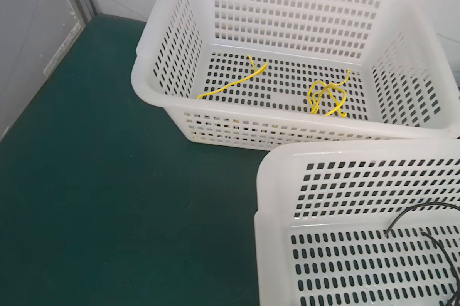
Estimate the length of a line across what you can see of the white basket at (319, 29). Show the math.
Physical size ≈ 34.9 cm
Opposite edges: (137, 46), (455, 82)
Apparent size = √((455 − 137)² + (82 − 46)²) = 320 px
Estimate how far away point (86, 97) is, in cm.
36.4
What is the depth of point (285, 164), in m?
0.228
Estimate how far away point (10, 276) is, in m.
0.254
